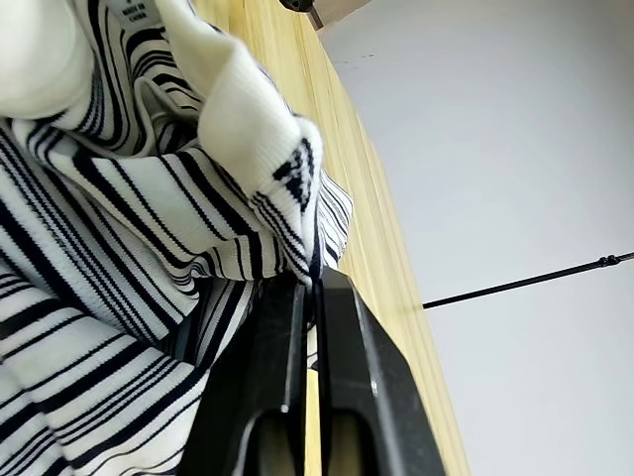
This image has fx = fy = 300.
Query: From where this photo was taken, how far away is the T-shirt near (119,198)? Answer in a sentence.
Result: The depth is 89 millimetres.
Query: Depth estimate for the point at (48,449), please. Tell me briefly.
Result: Looks like 75 millimetres.
Query: Camera distance of the point at (312,263)? Answer in a sentence.
Result: It's about 77 millimetres away.
Query: please estimate depth for the point at (157,163)
Tell me briefly.
Result: Looks like 85 millimetres.
Query: How far from the camera would you say the point at (67,309) is? Tell me briefly.
Result: Roughly 83 millimetres from the viewpoint.
Query: What is the distance between the camera and the point at (84,248)? Tell me briefly.
Result: Somewhere near 91 millimetres.
Query: How far from the camera would you say the point at (117,332) is? Answer in a sentence.
Result: The depth is 89 millimetres.
Query: What's the depth of the point at (164,459) in this frame? Tell me briefly.
Result: Estimated at 86 millimetres.
